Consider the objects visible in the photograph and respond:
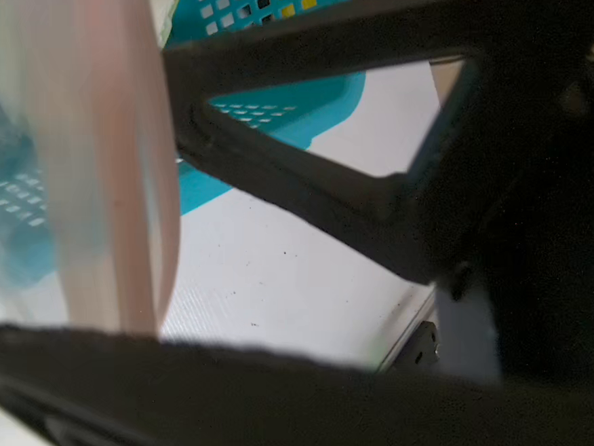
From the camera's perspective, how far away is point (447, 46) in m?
0.10

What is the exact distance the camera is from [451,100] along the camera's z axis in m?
0.11

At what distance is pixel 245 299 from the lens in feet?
1.18

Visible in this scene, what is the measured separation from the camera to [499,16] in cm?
9.3

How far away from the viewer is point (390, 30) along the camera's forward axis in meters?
0.10
